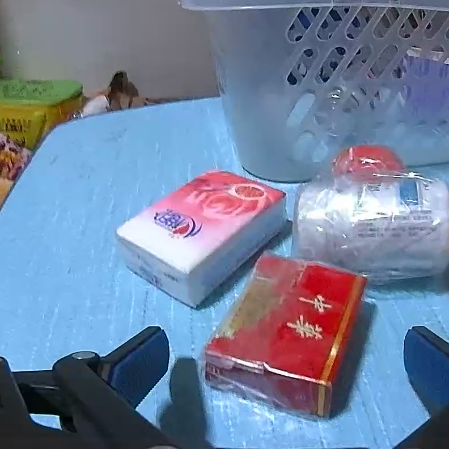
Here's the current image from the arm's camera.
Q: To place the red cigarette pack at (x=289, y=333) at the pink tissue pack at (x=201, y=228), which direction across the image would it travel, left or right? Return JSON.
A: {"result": "left"}
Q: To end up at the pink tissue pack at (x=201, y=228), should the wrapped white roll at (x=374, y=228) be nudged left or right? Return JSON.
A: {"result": "left"}
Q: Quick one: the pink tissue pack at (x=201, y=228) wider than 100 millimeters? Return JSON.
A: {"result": false}
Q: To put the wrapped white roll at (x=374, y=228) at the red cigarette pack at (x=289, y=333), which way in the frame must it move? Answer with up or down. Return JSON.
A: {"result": "down"}
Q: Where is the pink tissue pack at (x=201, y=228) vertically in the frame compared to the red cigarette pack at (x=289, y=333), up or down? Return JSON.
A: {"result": "up"}
